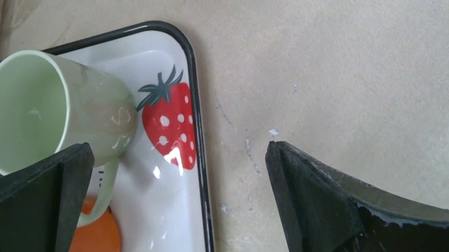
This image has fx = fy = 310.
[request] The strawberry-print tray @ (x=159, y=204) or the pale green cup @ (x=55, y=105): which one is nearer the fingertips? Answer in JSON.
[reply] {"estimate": "strawberry-print tray"}
